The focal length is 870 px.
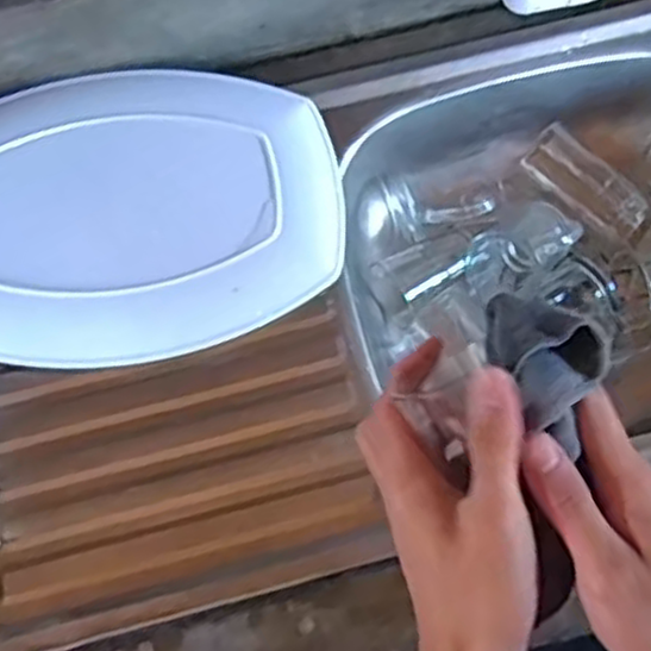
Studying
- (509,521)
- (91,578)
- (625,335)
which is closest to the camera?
(509,521)

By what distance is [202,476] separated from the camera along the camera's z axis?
26.49 inches

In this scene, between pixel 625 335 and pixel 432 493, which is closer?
pixel 432 493

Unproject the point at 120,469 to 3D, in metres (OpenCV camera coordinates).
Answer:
(-0.153, 0.108, 0.681)

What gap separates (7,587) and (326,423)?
0.252 metres

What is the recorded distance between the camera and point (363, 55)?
77.5 centimetres

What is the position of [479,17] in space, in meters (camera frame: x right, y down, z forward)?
(0.140, -0.280, 0.768)

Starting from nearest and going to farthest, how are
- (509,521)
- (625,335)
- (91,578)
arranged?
(509,521) → (91,578) → (625,335)

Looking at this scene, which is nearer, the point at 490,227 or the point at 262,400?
the point at 262,400

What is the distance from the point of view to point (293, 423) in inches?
26.55

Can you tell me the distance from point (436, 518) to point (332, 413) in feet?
1.000

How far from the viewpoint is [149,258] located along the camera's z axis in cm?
69.2

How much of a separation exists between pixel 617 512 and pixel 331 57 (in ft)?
1.759

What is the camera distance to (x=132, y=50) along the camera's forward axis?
737 mm

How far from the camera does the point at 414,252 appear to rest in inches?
31.63

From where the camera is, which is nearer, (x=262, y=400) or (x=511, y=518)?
(x=511, y=518)

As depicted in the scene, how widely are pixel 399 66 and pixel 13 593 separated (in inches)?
20.56

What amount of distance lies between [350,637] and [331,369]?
0.638 ft

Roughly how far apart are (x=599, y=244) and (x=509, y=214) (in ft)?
0.286

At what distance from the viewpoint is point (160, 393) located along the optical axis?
2.297 feet

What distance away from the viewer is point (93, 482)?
678 mm

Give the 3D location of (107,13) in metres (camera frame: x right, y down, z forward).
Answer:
(-0.168, -0.243, 0.682)

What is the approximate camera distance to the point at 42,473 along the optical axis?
683 mm
